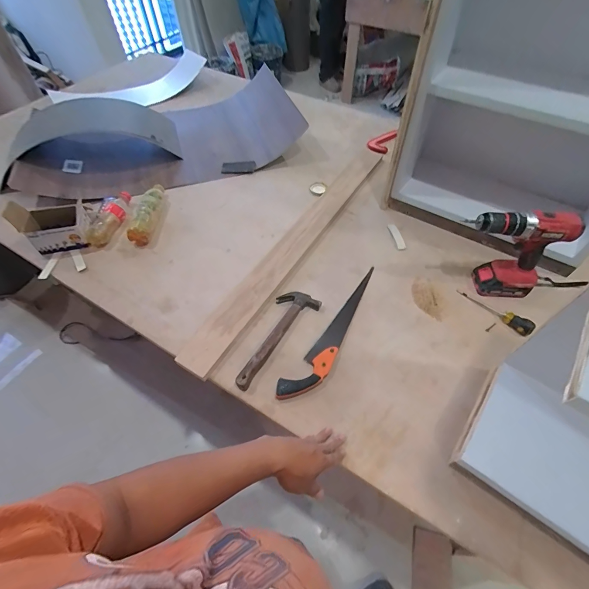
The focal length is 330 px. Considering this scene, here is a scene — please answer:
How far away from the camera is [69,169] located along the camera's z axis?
117.9 cm

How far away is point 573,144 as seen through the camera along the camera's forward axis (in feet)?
2.691

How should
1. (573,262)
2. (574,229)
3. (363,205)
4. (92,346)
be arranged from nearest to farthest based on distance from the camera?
1. (574,229)
2. (573,262)
3. (363,205)
4. (92,346)

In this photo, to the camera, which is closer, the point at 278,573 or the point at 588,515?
the point at 278,573

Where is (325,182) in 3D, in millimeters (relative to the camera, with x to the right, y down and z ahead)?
(101, -364, 1061)

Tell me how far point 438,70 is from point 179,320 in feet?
2.667

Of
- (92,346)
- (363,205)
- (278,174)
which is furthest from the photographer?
(92,346)

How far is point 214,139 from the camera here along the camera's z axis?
108.2cm

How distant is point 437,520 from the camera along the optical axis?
529 mm

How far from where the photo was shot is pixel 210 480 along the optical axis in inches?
16.80

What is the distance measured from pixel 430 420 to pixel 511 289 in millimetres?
375

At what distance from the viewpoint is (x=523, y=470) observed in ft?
1.857

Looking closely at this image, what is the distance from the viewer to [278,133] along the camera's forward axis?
43.09 inches

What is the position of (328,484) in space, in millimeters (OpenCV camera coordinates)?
(125, 694, 1201)

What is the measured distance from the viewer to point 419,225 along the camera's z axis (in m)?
0.937

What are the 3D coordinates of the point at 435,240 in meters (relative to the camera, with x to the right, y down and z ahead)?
(0.385, -0.148, 0.896)

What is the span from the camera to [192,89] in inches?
57.87

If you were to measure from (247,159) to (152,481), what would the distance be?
982 millimetres

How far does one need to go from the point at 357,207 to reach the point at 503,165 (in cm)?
40.7

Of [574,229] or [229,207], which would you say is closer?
[574,229]

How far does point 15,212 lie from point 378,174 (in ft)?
3.421

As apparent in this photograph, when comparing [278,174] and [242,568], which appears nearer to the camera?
[242,568]

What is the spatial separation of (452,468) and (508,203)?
773mm
